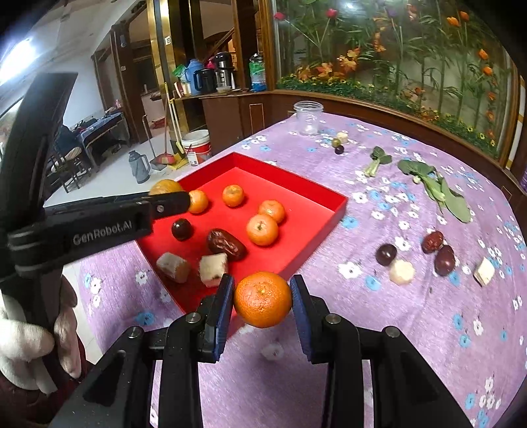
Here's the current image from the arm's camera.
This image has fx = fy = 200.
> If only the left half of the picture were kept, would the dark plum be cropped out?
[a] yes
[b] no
b
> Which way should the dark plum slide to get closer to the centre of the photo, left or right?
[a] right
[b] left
a
